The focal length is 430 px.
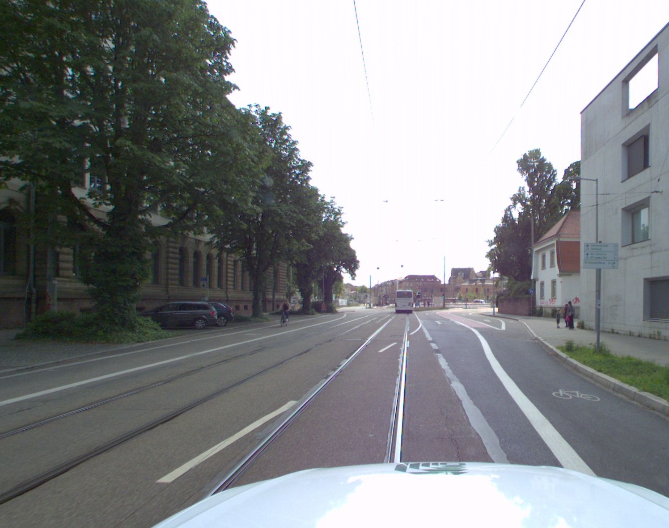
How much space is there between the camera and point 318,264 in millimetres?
52730

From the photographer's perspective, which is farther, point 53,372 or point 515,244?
point 515,244

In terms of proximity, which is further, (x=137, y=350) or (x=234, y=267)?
(x=234, y=267)

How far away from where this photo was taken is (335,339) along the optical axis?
17.4m

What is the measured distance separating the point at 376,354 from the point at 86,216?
42.1 feet

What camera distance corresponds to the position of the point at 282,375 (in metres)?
9.15

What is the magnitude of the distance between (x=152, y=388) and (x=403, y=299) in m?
52.9

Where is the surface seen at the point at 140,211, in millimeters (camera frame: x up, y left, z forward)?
(1840, 6969, 18470)

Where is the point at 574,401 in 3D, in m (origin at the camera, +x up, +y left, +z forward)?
(-2.19, -3.88, 6.23)

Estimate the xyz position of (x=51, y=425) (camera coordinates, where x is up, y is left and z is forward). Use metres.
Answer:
(-2.02, 3.41, 6.15)

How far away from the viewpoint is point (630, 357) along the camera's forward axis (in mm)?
10230

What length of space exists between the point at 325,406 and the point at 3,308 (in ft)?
69.1

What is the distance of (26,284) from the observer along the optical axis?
77.5 feet

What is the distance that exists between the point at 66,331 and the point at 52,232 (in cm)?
414

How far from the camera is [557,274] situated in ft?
129

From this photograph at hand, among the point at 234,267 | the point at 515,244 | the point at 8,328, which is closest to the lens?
the point at 8,328

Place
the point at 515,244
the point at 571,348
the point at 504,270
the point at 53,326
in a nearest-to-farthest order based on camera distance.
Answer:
the point at 571,348
the point at 53,326
the point at 515,244
the point at 504,270

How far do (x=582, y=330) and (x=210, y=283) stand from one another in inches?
1207

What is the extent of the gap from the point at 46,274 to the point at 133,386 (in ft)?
43.5

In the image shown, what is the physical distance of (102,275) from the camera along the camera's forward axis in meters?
18.1

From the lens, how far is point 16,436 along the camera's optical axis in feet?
18.8

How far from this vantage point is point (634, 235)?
1954 centimetres

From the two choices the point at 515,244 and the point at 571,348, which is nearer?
the point at 571,348
